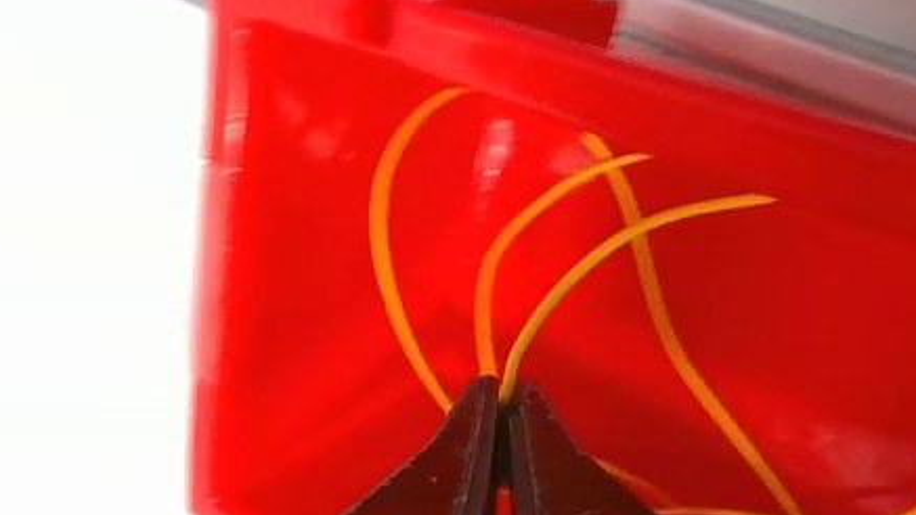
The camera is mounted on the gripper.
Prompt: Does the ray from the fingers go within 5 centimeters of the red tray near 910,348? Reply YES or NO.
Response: NO.

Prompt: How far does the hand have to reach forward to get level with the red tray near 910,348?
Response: Approx. 1.4 centimeters.

